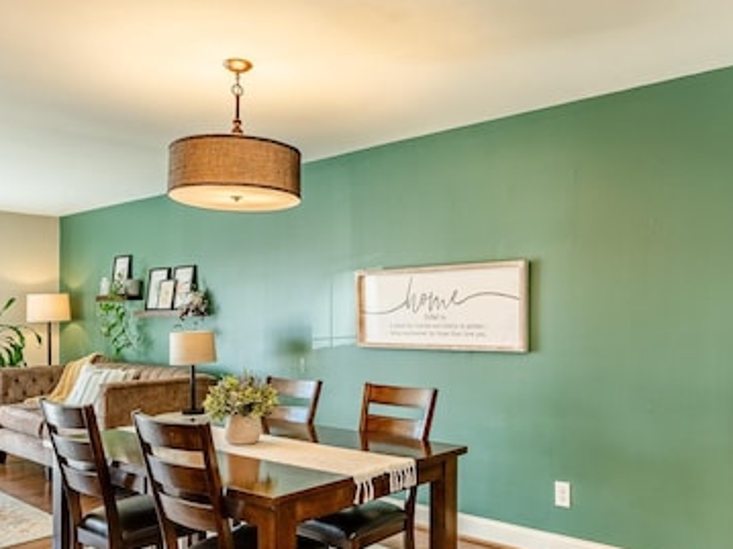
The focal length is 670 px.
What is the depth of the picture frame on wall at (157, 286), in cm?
578.1
